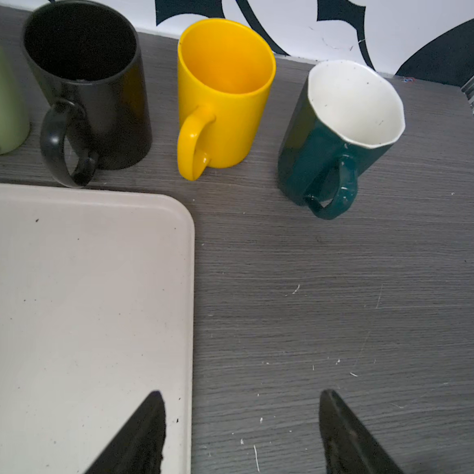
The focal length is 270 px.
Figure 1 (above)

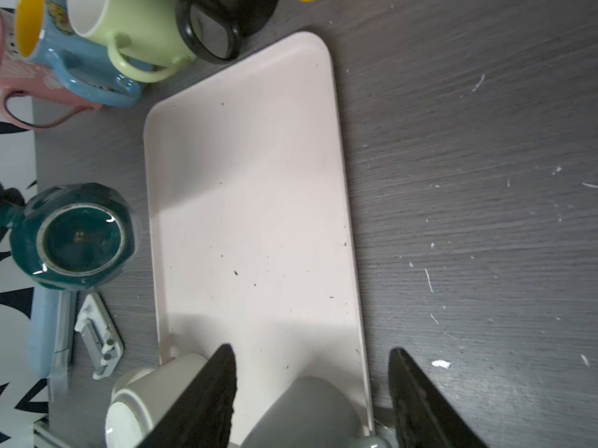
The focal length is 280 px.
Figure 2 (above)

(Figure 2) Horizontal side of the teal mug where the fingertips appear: right
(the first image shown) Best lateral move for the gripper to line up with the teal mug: right.
